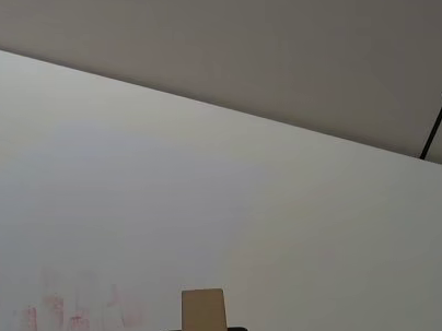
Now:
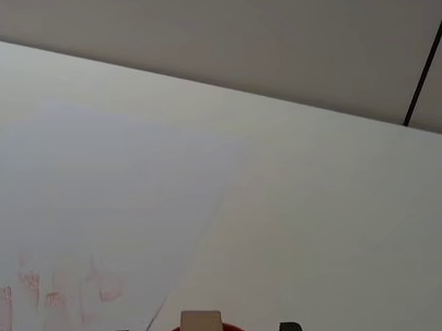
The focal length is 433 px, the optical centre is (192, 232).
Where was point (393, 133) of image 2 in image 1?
[410, 167]
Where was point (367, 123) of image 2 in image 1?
[384, 155]
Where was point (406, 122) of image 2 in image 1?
[423, 156]
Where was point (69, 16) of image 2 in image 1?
[94, 36]
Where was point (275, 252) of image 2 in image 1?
[293, 283]
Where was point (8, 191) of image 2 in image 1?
[32, 210]
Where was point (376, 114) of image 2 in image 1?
[394, 145]
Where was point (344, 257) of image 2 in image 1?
[361, 290]
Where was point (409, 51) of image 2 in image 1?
[429, 87]
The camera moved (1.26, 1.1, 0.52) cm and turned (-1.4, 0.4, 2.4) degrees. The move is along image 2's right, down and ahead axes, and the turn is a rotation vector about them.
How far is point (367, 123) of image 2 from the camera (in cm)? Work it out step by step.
Match in image 1: (384, 155)
Lens distortion: small
Without the rotation = (384, 155) rotated by (1.4, -0.4, -2.4) degrees = (378, 136)
Shift in y = 136 − 123 = 13 px
Pixels from centre = 136 − 232 = -96 px
Depth = (focal length × move down − pixels from centre × move ahead) / shift = (433 × 1.1 − (-96) × 0.52) / 13 = (476.3 − (-49.92)) / 13 = 526.22 / 13 = 40.5 cm
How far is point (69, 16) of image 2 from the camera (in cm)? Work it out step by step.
Match in image 1: (94, 36)
Lens distortion: small
Without the rotation = (94, 36) rotated by (1.4, -0.4, -2.4) degrees = (81, 27)
Shift in x = 81 − 69 = 12 px
Pixels from centre = 81 − 192 = -111 px
Depth = (focal length × move right − pixels from centre × move ahead) / shift = (433 × 1.26 − (-111) × 0.52) / 12 = (545.58 − (-57.72)) / 12 = 603.3 / 12 = 50.3 cm
